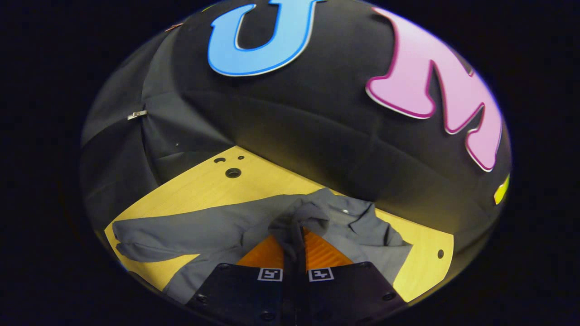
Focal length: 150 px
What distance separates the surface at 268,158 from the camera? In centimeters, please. It's roughly 51.6 cm from the lens.
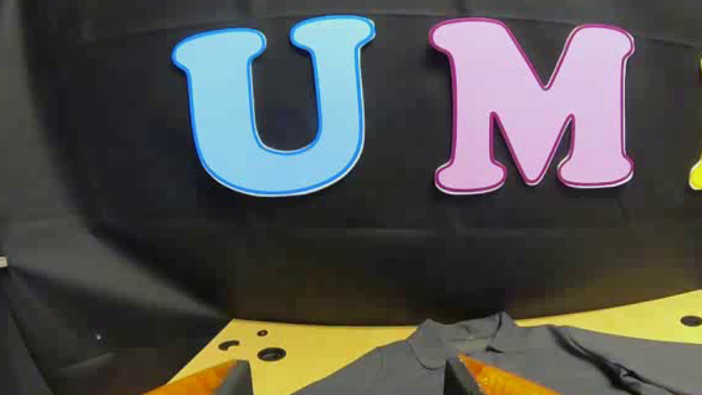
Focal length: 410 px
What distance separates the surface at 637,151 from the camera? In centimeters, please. It's roughly 54.7 cm from the lens.
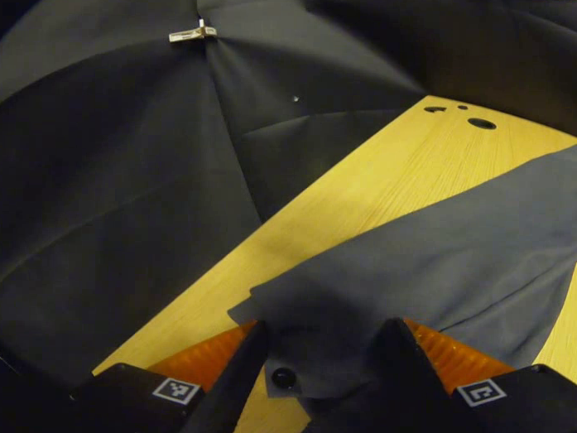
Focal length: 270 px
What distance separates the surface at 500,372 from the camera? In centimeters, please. It's roughly 6.3 cm from the lens.
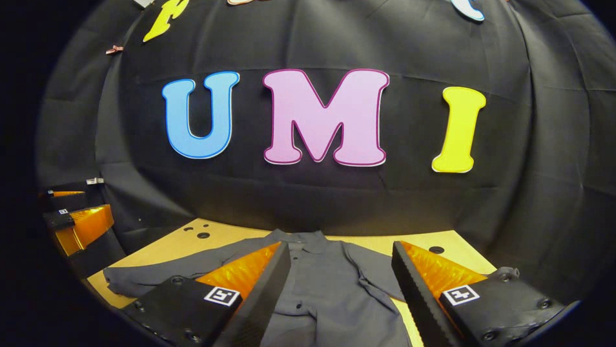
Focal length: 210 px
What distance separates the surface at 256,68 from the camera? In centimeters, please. It's roughly 53.6 cm from the lens.
